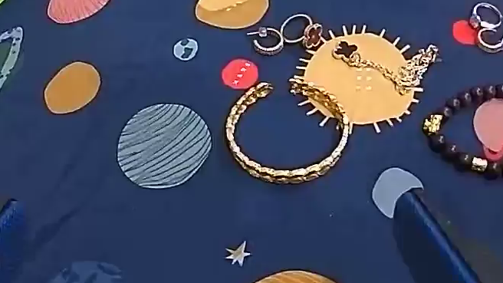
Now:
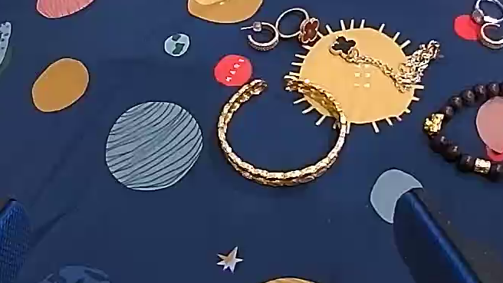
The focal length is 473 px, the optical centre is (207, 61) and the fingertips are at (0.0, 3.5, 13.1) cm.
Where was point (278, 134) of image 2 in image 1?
[284, 134]
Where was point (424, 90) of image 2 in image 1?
[423, 93]
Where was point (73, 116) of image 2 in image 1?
[85, 118]
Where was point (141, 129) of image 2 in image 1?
[151, 129]
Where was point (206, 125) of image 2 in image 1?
[214, 126]
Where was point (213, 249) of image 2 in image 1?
[222, 244]
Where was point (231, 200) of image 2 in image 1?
[239, 197]
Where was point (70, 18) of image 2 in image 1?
[80, 24]
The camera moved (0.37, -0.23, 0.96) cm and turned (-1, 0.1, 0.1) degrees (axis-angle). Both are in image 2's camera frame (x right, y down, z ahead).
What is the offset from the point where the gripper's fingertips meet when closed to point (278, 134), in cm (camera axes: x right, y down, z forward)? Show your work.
Same point in image 1: (284, 134)
Lens distortion: small
With the camera's turn undone = (284, 134) rotated by (1, -0.1, -0.1) degrees = (283, 125)
Disparity in y = 125 - 134 = -9 px, too small to triangulate
Depth ~ 21.9 cm
Right of the camera = (x - centre x) * depth / focal length = (278 - 207) * 21.9 / 473 = 3.3 cm
Down from the camera = (y - centre y) * depth / focal length = (134 - 61) * 21.9 / 473 = 3.4 cm
From the fingertips = (right, down, depth) - fingertips = (3.3, 3.4, 21.9) - (0.0, 3.5, 13.1) = (3.3, -0.1, 8.8) cm
Would the fingertips close on that exact spot? no
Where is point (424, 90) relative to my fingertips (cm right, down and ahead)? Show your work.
Same point in image 1: (423, 93)
Lens distortion: too large to triangulate
Depth ~ 22.2 cm
Right of the camera ~ 11.0 cm
Down from the camera ~ 1.5 cm
From the fingertips = (right, down, depth) - fingertips = (11.0, 1.5, 22.2) - (0.0, 3.5, 13.1) = (11.0, -2.0, 9.1) cm
Would the fingertips close on that exact spot? no
